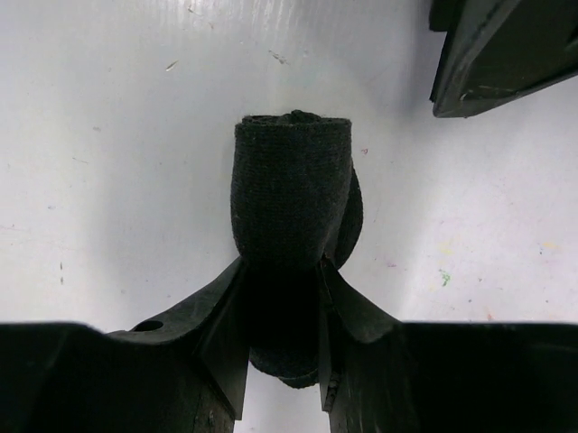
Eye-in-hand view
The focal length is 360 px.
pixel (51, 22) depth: 4.8 inches
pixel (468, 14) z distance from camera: 3.0 inches
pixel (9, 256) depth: 6.2 inches
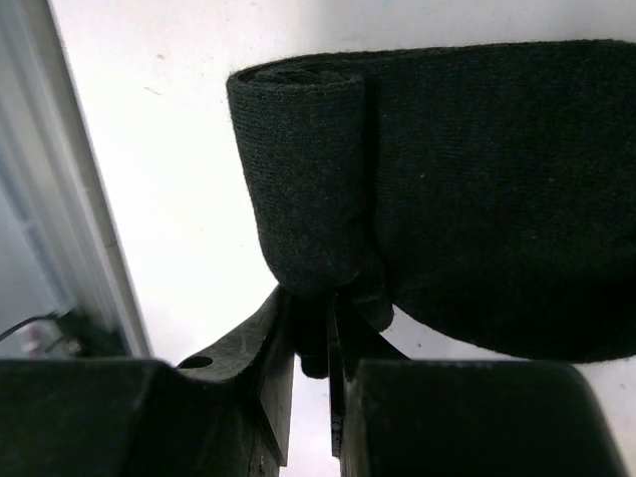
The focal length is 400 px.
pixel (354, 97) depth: 3.9 inches
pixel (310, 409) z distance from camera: 9.6 inches
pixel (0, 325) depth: 17.3 inches
